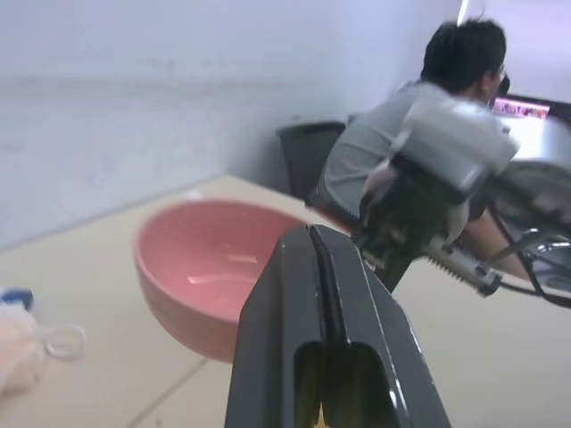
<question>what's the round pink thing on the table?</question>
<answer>a bowl</answer>
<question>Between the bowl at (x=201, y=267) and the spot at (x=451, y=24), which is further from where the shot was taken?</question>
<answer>the spot at (x=451, y=24)</answer>
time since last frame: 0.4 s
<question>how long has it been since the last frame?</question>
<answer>it's been 0.4 s since the last frame.</answer>
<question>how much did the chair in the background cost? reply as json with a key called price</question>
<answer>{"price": "can't tell from the photo"}</answer>
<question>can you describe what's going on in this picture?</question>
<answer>a gripper is reaching over a light tabletop with a pink bowl on it. behind it there's a blurry grey and black robotic-looking device with cables, and a person with dark hair in a grey shirt facing away. the wall in the back is plain and pale.</answer>
